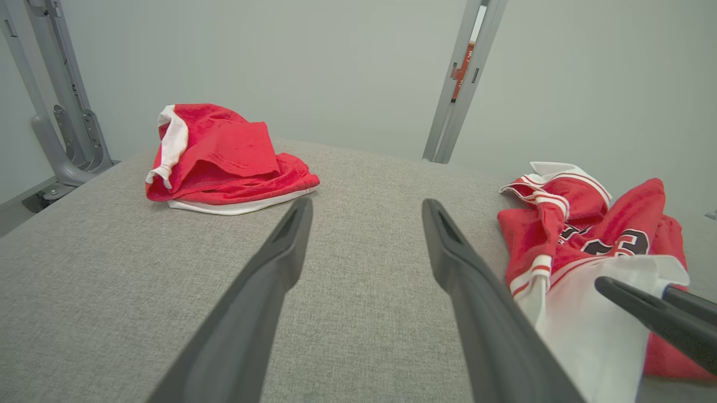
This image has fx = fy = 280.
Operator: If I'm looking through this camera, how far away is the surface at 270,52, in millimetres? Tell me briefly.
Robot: Looking through the camera, the surface at 270,52 is about 666 millimetres away.
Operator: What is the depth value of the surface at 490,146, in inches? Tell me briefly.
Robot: Seen from the camera, the surface at 490,146 lies at a depth of 29.8 inches.
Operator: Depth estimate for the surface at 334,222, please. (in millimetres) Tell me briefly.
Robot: The distance between the lens and the surface at 334,222 is 287 millimetres.
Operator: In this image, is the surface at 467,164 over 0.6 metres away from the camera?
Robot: yep
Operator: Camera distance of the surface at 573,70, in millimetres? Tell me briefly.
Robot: The surface at 573,70 has a depth from the camera of 640 millimetres.
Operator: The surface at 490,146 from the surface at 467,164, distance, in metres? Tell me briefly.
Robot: The real-world distance between the surface at 490,146 and the surface at 467,164 is approximately 0.077 metres.
